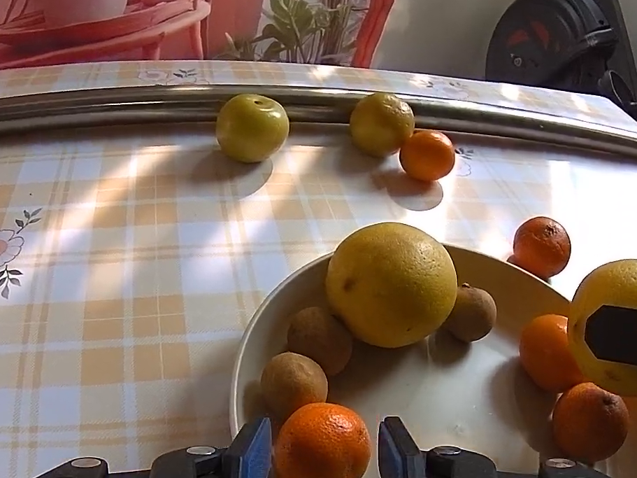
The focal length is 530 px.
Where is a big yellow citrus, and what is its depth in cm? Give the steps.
Location: (391, 283)
Endpoints: (349, 235), (434, 331)
Apparent size = √((434 - 349)² + (331 - 235)²) = 128 px
Actual size ≈ 5.4 cm
Distance from the camera = focal length · actual size / apparent size = 530 · 5.4 / 128 = 22.4 cm
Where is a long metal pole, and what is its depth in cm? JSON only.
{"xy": [52, 110], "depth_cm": 31.3}
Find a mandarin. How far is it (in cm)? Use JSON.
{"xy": [542, 247], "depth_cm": 29.1}
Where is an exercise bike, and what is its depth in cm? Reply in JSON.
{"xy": [577, 26], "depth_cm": 105.7}
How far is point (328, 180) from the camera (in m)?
0.34
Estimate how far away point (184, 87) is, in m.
0.34
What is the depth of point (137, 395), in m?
0.21
